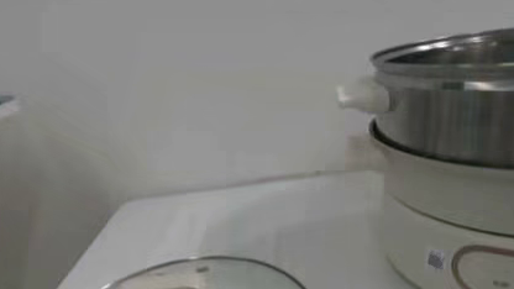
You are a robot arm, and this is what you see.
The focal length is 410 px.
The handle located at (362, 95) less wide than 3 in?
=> Yes.
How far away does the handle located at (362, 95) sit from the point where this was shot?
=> It's about 14.4 in away.
